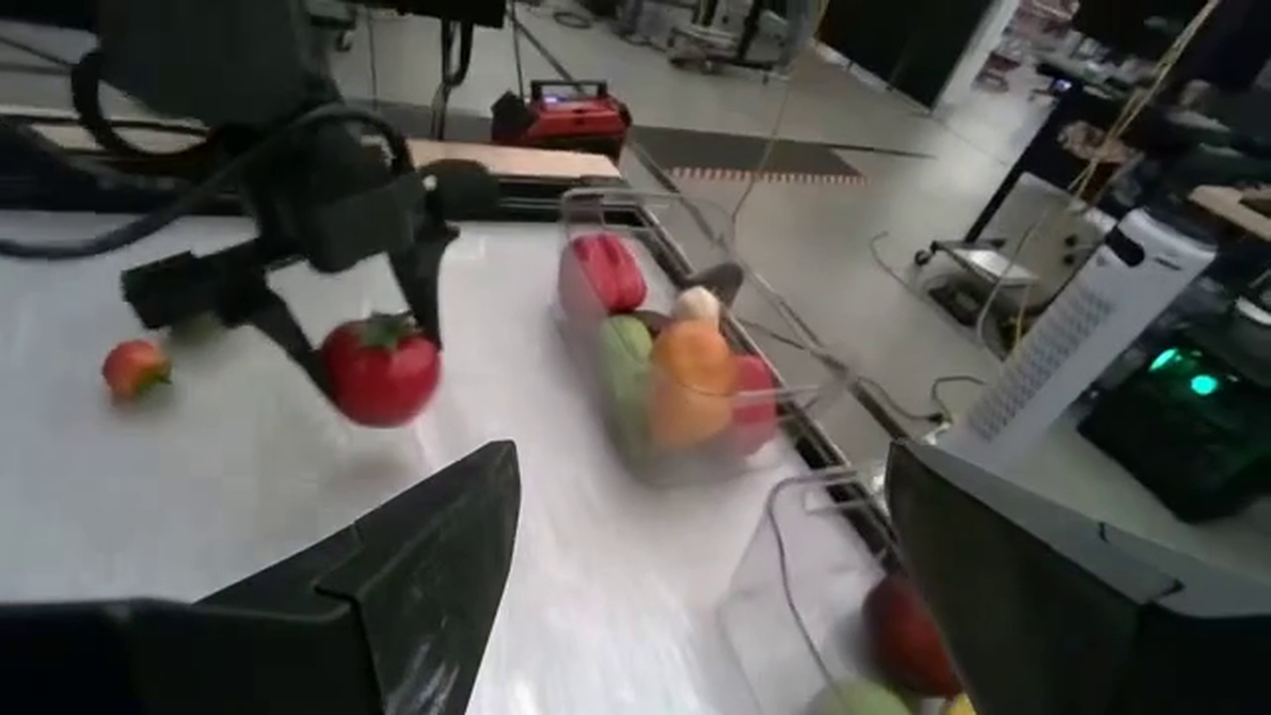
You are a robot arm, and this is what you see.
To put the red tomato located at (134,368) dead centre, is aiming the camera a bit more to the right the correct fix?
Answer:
No
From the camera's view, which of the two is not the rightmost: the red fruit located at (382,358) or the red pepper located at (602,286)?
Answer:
The red fruit
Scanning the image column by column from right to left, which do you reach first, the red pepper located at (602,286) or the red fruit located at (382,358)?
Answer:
The red pepper
